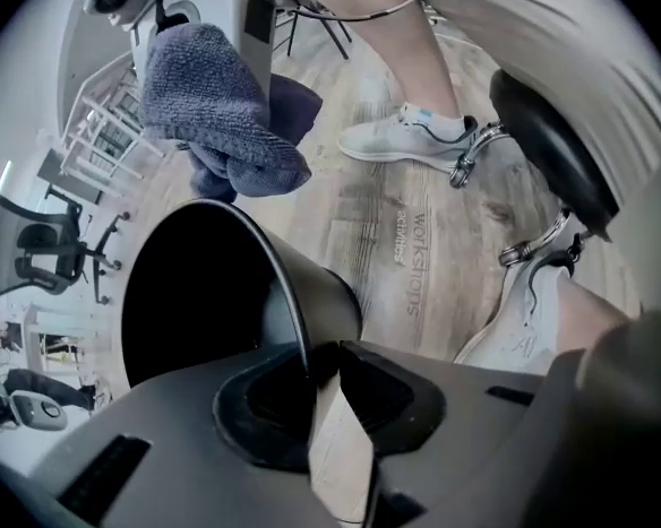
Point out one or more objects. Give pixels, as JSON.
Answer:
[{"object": "cloth", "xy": [223, 115]}]

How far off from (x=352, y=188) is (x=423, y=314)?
0.968ft

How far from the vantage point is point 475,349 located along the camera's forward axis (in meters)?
0.214

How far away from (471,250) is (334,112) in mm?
538

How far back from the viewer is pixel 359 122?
0.395 meters

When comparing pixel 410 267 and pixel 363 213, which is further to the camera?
pixel 363 213

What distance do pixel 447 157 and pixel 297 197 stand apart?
0.345 meters

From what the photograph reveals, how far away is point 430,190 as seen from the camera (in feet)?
1.034

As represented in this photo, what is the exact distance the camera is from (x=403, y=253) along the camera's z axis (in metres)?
0.307

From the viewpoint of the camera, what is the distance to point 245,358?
2.69 inches

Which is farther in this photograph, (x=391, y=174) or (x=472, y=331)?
(x=391, y=174)

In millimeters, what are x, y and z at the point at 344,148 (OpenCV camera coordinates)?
(36, -281, 367)

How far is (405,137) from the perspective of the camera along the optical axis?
0.903ft

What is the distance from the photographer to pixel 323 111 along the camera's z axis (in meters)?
0.439

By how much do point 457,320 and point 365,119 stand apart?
1.792ft

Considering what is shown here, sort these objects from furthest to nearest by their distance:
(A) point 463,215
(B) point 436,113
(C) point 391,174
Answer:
(C) point 391,174 → (A) point 463,215 → (B) point 436,113

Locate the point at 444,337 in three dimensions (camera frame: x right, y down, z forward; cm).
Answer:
(20.0, 13.1, 26.0)

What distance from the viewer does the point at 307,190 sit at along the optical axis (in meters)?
0.386
